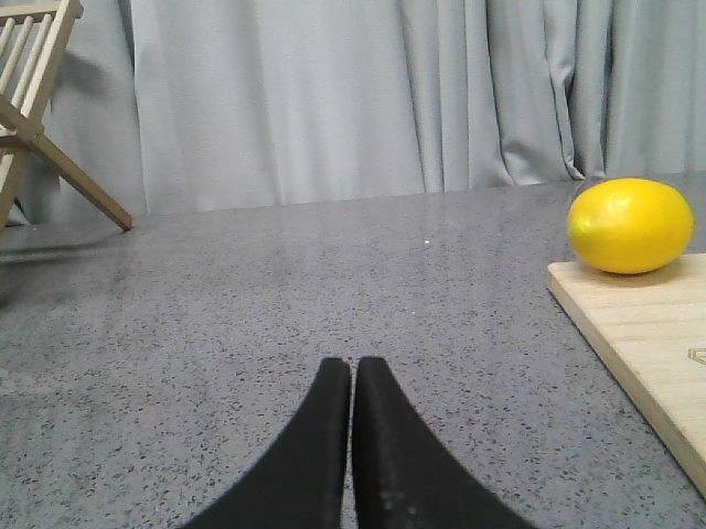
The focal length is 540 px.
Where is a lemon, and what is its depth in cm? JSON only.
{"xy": [629, 225], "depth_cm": 33.8}
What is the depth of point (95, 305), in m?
0.462
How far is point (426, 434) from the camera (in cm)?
8.3
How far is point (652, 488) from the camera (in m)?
0.222
